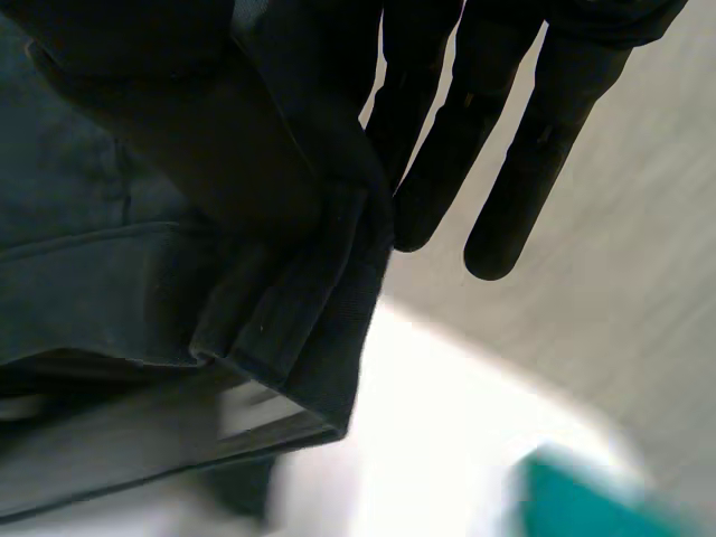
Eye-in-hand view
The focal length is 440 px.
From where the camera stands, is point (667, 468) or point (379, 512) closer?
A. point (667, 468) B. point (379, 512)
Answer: B
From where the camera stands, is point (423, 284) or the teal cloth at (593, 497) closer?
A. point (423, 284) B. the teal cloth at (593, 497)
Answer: B
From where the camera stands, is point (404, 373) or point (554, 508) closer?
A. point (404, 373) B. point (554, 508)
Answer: B
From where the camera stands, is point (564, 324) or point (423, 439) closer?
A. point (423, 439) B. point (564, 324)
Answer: A
